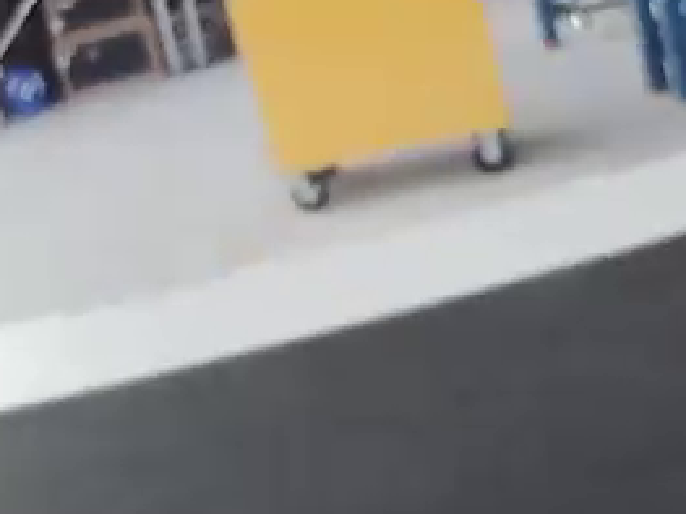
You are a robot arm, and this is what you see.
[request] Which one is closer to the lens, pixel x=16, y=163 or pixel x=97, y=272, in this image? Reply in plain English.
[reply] Pixel x=97, y=272, I think.
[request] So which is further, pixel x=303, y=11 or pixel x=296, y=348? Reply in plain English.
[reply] Pixel x=303, y=11 is the farther one.
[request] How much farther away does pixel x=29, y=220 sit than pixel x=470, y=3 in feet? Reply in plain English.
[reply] It's 2.8 ft deeper.
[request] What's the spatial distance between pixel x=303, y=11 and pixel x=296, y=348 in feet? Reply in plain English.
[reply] The distance is about 10.8 ft.
